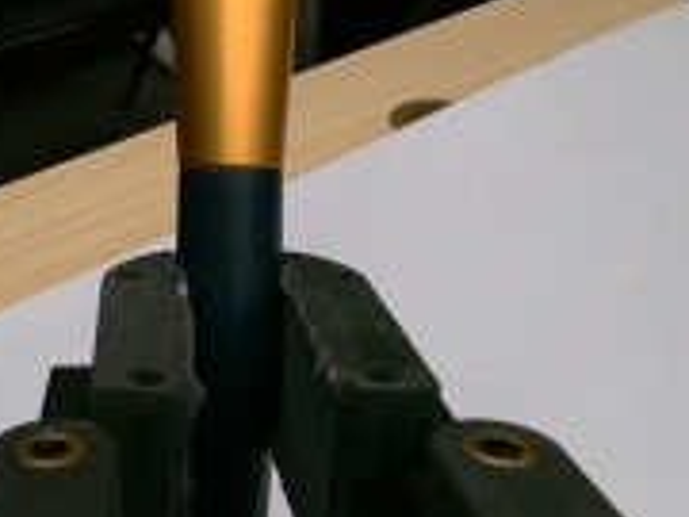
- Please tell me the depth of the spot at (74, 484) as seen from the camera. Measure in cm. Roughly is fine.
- 6 cm
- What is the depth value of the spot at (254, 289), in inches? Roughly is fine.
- 4 in
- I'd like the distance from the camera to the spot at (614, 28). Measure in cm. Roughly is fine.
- 56 cm
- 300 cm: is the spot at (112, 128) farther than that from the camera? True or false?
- False
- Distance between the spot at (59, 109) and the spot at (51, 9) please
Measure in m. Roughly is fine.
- 0.64 m
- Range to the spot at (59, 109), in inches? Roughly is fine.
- 63 in
